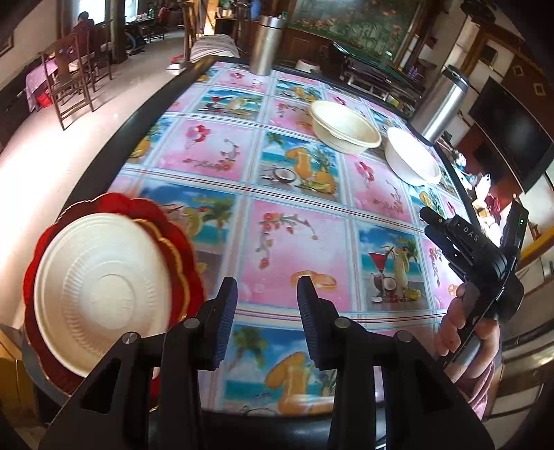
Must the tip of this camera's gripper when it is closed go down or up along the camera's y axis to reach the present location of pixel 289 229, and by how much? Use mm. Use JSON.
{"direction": "up", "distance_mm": 32}

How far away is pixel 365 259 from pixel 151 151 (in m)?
0.338

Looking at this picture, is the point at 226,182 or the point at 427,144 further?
the point at 427,144

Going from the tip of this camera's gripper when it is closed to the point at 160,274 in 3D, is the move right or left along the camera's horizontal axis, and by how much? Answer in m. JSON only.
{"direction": "left", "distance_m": 0.082}

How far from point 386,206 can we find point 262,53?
0.498m

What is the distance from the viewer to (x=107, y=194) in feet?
0.566

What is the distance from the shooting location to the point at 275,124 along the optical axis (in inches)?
14.07

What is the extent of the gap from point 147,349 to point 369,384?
80 mm

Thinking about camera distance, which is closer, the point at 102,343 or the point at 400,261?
the point at 102,343

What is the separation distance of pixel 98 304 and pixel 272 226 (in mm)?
213

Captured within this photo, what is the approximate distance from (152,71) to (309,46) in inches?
88.93

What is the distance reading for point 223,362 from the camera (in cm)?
16.2

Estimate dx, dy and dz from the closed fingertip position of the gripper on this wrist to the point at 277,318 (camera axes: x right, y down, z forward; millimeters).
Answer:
(11, 55, 64)

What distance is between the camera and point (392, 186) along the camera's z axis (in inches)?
13.47

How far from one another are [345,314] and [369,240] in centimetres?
11.2

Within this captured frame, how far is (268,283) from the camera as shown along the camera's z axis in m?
0.212

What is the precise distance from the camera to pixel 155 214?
0.181m

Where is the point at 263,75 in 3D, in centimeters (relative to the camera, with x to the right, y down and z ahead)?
(-0.8, -42.9, 49.5)

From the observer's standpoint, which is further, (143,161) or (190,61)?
(190,61)

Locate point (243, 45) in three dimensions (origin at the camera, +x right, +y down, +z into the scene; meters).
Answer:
(-0.220, -1.753, 1.508)

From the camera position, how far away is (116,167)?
0.814ft

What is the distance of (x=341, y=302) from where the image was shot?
215mm

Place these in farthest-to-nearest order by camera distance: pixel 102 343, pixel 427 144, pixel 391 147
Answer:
pixel 427 144, pixel 391 147, pixel 102 343

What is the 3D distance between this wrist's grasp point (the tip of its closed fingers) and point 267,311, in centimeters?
8.1

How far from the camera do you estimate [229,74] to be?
46.4 centimetres

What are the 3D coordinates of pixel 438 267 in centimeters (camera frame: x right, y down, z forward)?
(29.8, 6.9, 27.5)

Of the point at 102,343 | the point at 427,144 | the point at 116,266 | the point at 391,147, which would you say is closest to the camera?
the point at 102,343
